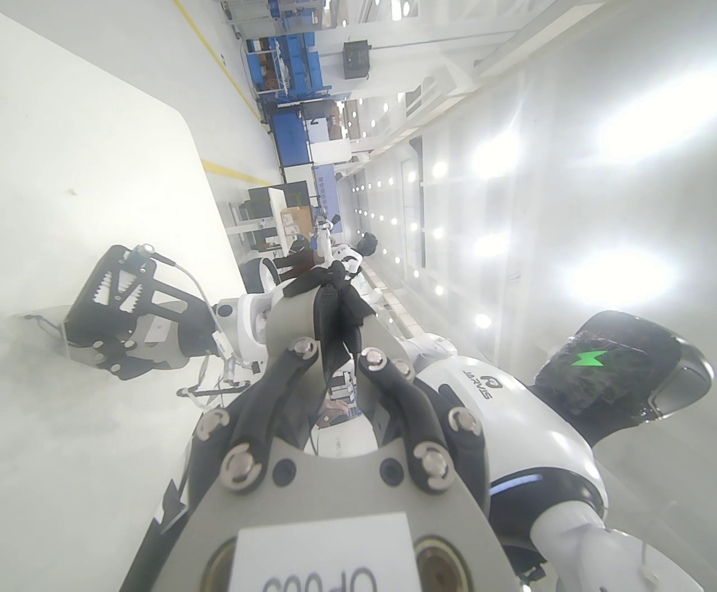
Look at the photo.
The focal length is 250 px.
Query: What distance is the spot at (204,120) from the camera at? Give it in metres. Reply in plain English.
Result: The range from the camera to the spot at (204,120) is 2.43 m.
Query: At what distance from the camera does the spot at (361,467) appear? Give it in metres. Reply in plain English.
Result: In this image, the depth of the spot at (361,467) is roughly 0.06 m.
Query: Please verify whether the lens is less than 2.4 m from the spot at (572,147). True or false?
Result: False
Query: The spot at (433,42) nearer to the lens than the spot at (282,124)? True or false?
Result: True
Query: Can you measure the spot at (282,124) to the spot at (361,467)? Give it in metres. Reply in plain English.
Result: Going straight from the spot at (282,124) to the spot at (361,467) covers 6.76 m.
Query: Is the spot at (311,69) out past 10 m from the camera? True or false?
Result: False
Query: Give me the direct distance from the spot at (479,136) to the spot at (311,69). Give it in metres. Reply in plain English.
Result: The Euclidean distance from the spot at (479,136) to the spot at (311,69) measures 3.40 m.
